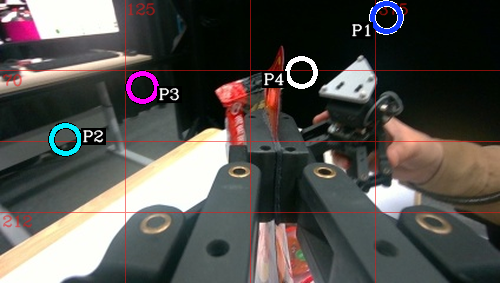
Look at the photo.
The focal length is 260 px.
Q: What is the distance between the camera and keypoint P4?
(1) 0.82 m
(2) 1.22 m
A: (2)
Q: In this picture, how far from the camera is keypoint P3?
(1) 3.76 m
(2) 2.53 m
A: (2)
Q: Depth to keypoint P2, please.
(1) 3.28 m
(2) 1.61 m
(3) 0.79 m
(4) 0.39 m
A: (2)
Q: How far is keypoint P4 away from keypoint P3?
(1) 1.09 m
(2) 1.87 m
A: (2)
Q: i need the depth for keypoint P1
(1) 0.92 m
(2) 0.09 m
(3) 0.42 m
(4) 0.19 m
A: (1)
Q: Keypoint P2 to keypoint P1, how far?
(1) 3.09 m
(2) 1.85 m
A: (2)
